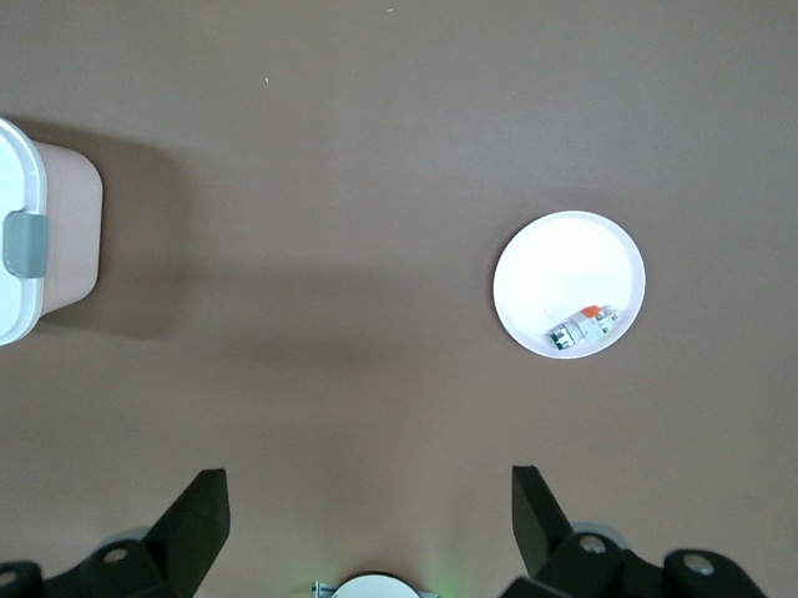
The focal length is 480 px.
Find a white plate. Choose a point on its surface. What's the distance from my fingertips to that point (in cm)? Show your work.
Where the fingertips would meet: at (370, 476), depth ~ 16.4 cm
White plate: at (571, 261), depth ~ 60.1 cm
Forward = object depth - fingertip depth = 60.1 - 16.4 = 43.7 cm
Right of the fingertips ~ 22.3 cm
Down from the fingertips ~ -11.0 cm
Distance = sqrt(forward**2 + right**2 + down**2) = sqrt(43.7**2 + 22.3**2 + (-11.0)**2) = 50.3 cm
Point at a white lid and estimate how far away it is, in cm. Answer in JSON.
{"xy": [23, 181], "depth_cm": 46.0}
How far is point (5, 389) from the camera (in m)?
0.678
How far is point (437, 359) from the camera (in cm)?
63.9
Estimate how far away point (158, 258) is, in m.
0.630
